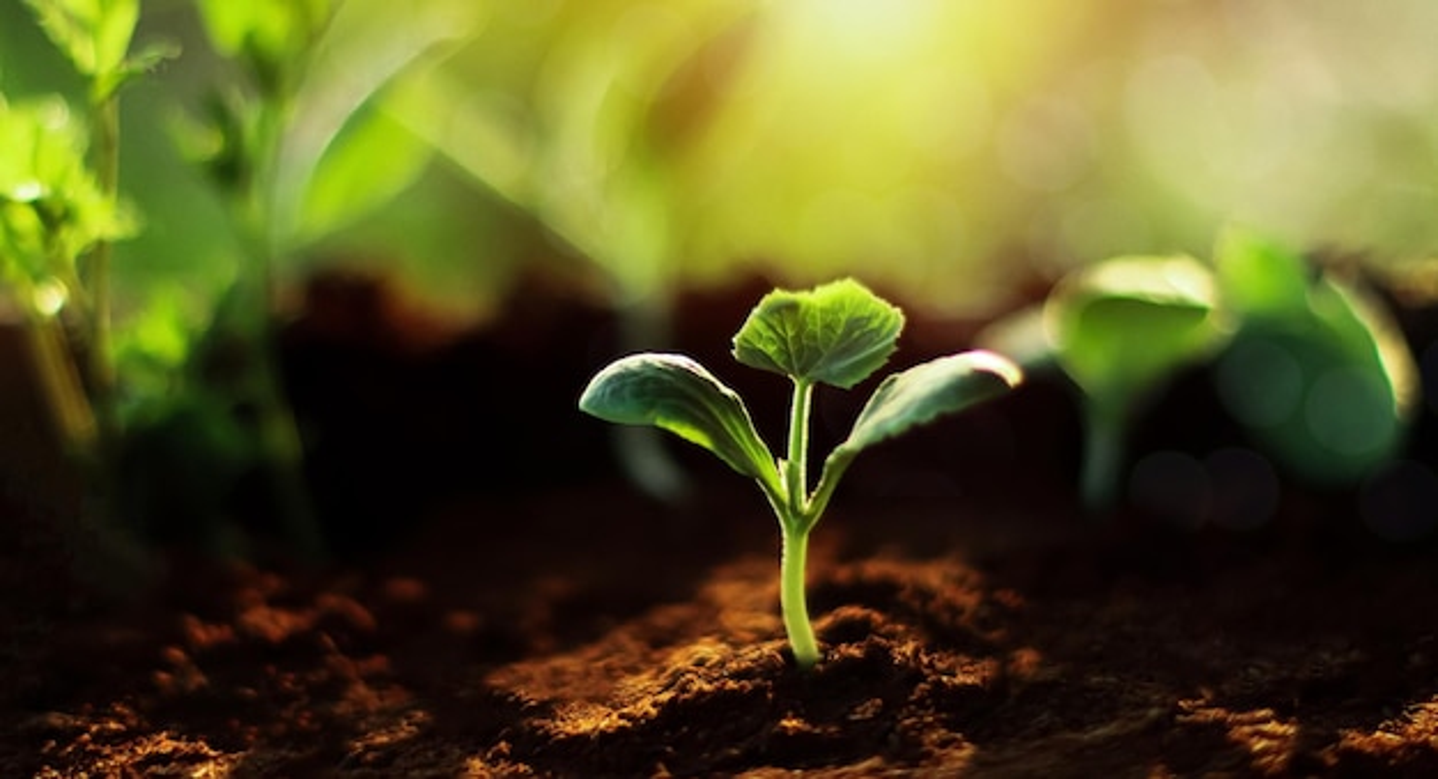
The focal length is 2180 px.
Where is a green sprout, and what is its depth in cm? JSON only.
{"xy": [805, 357], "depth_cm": 35.7}
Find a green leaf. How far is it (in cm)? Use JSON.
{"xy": [1319, 375], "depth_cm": 45.9}
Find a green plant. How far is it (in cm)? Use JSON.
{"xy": [1248, 348], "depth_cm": 48.0}
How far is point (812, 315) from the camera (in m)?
0.353
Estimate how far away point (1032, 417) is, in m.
0.517
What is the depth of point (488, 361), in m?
0.521
